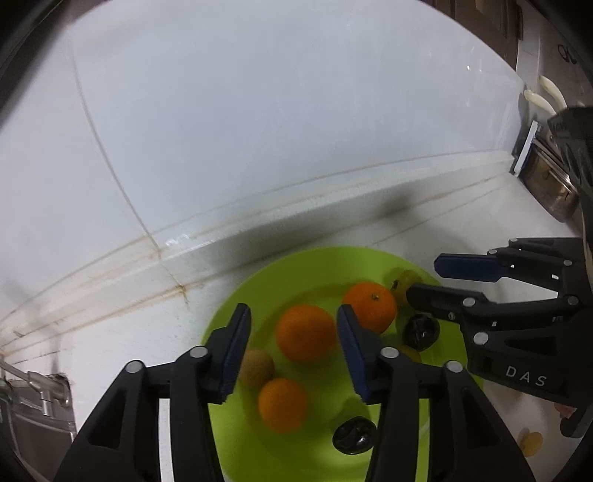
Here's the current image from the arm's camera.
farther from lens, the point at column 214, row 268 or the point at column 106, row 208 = point at column 214, row 268
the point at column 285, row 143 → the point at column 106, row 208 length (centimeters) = 14.3
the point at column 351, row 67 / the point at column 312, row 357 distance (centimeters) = 20.3
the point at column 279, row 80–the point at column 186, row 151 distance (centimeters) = 7.6
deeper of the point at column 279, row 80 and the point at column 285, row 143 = point at column 285, row 143
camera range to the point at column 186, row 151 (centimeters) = 12.8
